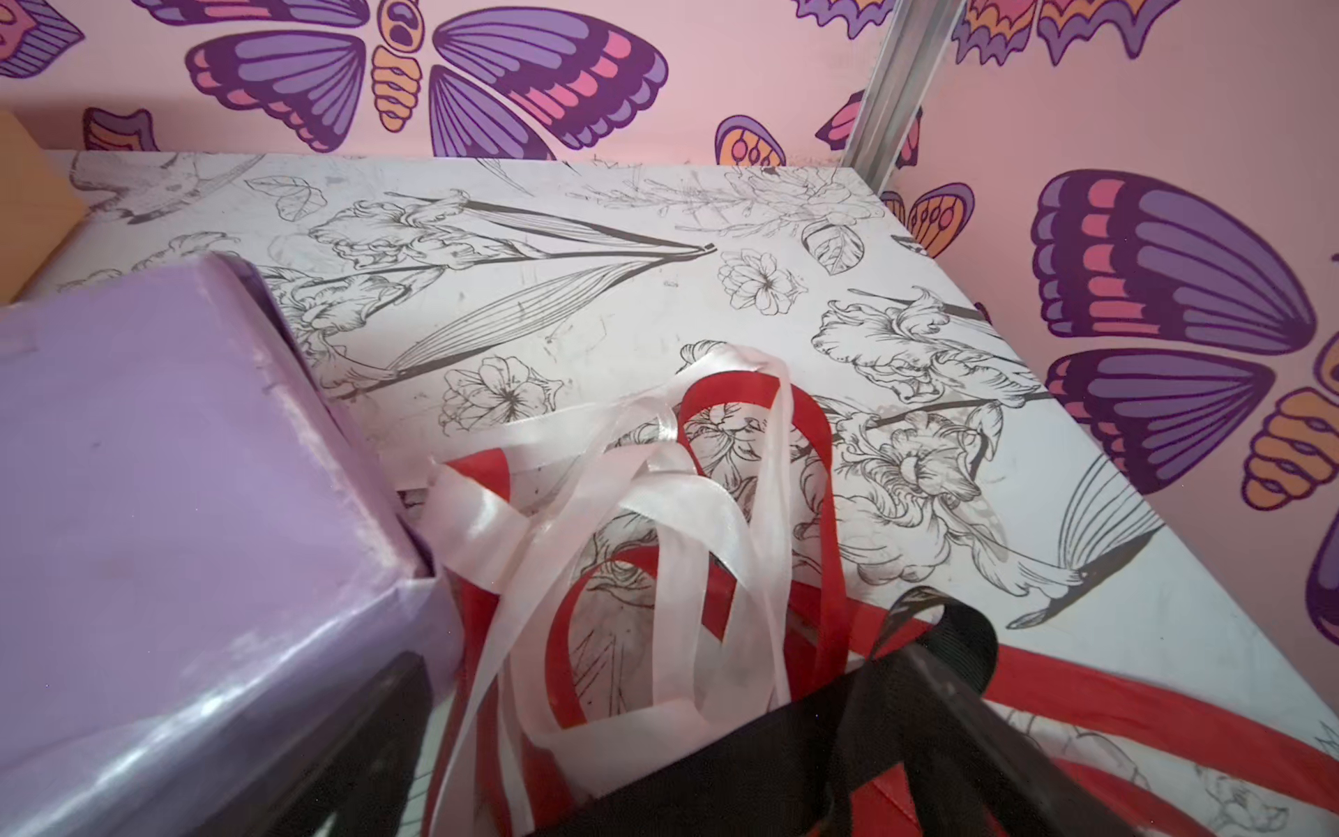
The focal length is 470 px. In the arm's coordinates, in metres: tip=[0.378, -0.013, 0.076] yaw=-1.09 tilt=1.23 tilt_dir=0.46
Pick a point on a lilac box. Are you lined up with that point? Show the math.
Lilac box: pixel (211, 565)
Going straight down, the gripper lands at: (646, 730)
Error right in the picture ≈ -0.084 m
Error up in the picture ≈ 0.010 m
Picture right, in the arm's axes = (cos(yaw), sin(yaw)) = (cos(-1.09), sin(-1.09)) = (0.462, -0.887)
Picture up, in the arm's axes = (-sin(yaw), cos(yaw)) = (0.887, 0.462)
Move = error right × picture right + error up × picture up = -0.084 × (0.462, -0.887) + 0.010 × (0.887, 0.462) = (-0.030, 0.079) m
Target = tip + move = (0.378, -0.013) + (-0.030, 0.079) = (0.348, 0.066) m
Distance to move = √((-0.030)² + 0.079²) = 0.085 m
Lined up (within 0.02 m)? 0.085 ≥ 0.02, so no
